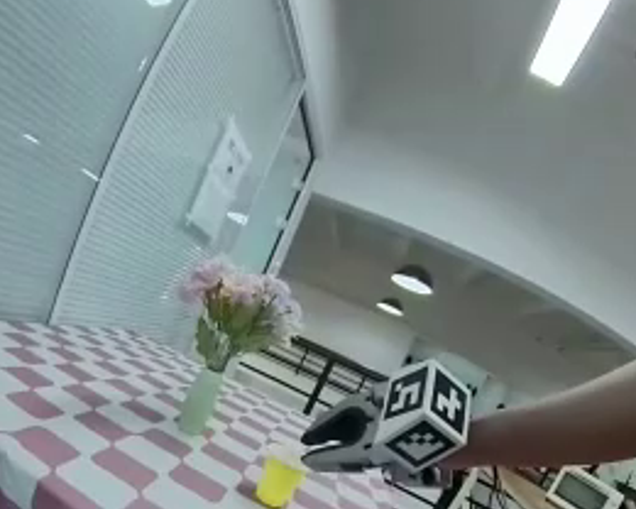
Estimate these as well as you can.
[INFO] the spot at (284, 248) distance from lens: 10.1 feet
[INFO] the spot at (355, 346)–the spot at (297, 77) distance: 11.6 feet
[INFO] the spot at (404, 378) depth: 1.2 feet
